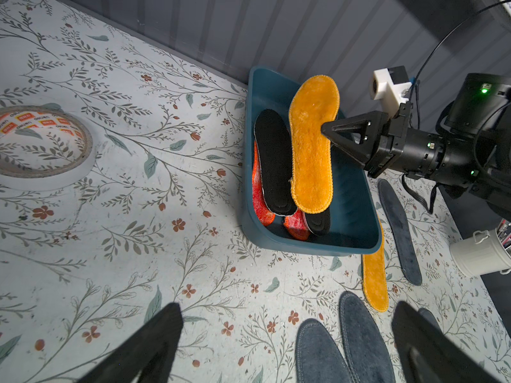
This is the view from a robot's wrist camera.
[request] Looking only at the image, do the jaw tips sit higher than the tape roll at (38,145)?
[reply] No.
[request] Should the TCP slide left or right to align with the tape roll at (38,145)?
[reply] Left.
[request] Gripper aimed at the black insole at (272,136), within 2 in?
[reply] Yes.
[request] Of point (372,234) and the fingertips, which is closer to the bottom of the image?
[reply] The fingertips.
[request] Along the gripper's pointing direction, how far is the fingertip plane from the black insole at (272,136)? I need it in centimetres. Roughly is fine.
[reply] 35 cm.
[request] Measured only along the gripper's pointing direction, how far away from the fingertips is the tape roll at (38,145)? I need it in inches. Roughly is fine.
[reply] 7 in.
